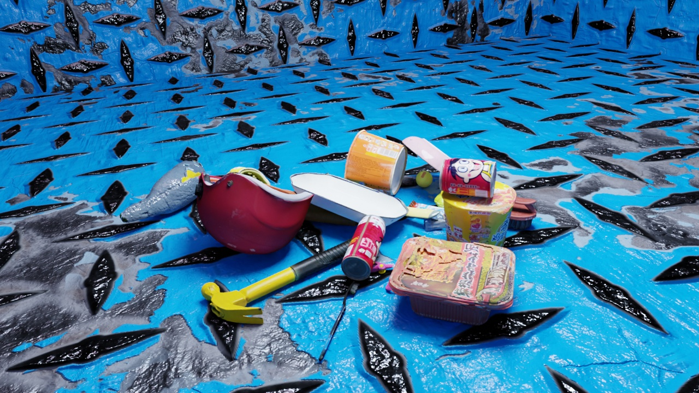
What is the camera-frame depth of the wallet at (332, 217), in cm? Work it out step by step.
Edges: (306, 214), (357, 223)
Actual span parallel to the image plane ≈ 11.6 cm
Span in the image = √((357 − 306)² + (223 − 214)²) = 52 px
Focal length ≈ 500 px
Depth = focal length × actual span / span in the image = 500 × 11.6 / 52 = 111.5 cm
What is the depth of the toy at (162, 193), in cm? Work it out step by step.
Edges: (130, 222), (198, 162)
Actual span parallel to the image plane ≈ 21.7 cm
Span in the image = √((198 − 130)² + (222 − 162)²) = 91 px
Depth = focal length × actual span / span in the image = 500 × 21.7 / 91 = 119.2 cm
